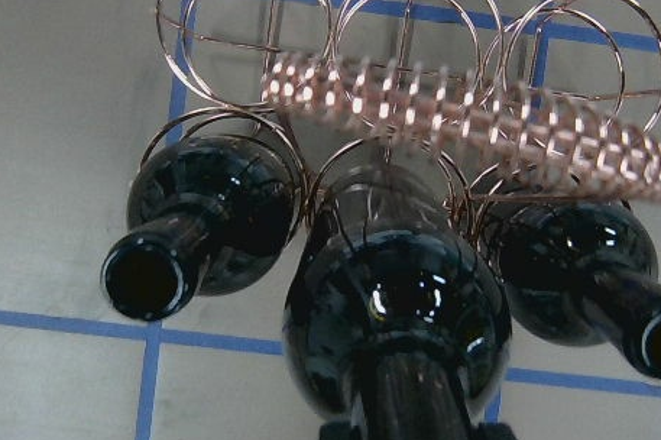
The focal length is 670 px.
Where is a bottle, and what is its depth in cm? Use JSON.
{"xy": [213, 201], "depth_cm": 25.4}
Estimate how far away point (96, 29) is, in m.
0.44
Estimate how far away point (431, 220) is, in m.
0.21
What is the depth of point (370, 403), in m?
0.15
